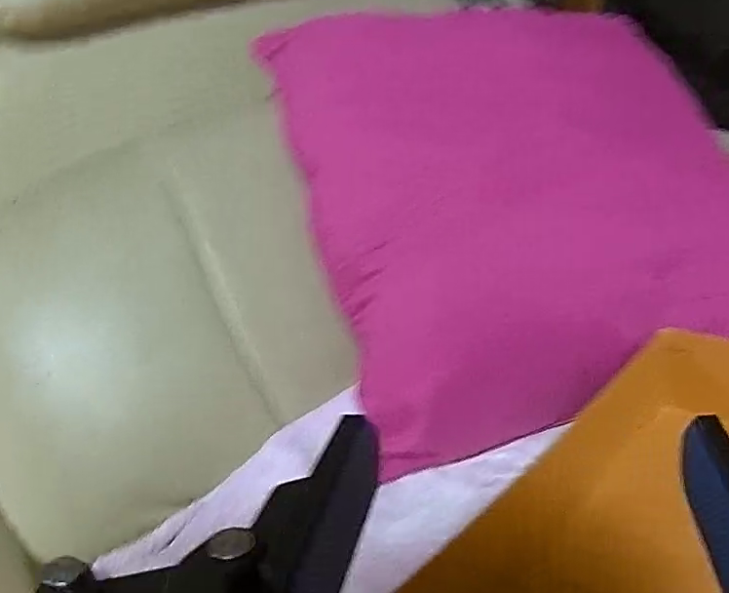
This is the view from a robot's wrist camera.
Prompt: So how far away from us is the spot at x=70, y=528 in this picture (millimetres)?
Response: approx. 371mm

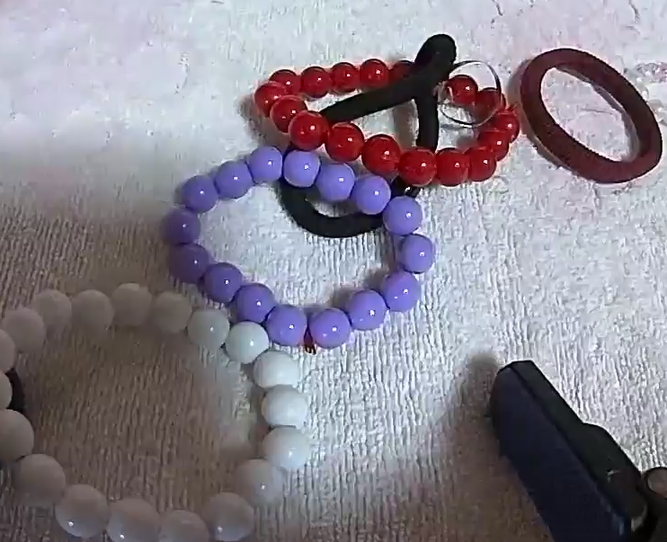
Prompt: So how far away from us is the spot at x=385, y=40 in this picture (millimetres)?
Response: approx. 162mm

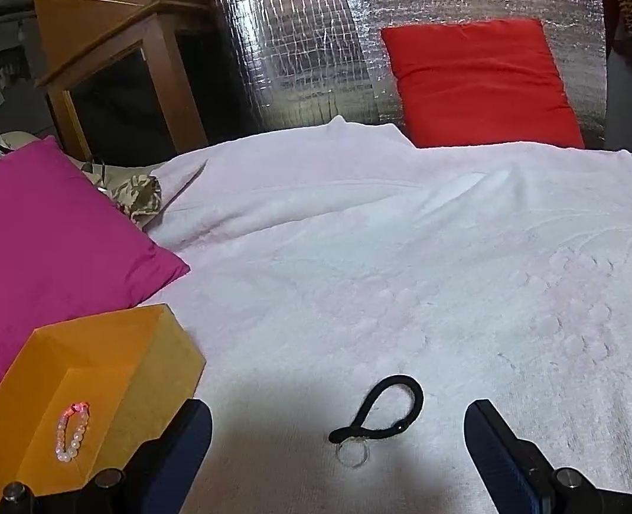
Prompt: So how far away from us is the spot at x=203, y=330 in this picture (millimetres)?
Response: approx. 311mm

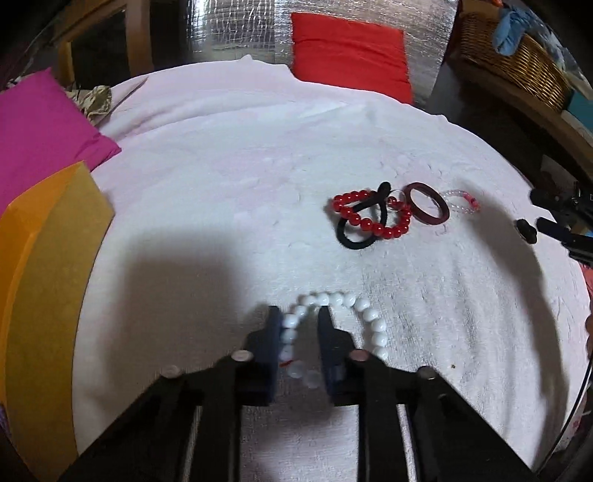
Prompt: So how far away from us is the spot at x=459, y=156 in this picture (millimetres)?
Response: approx. 285mm

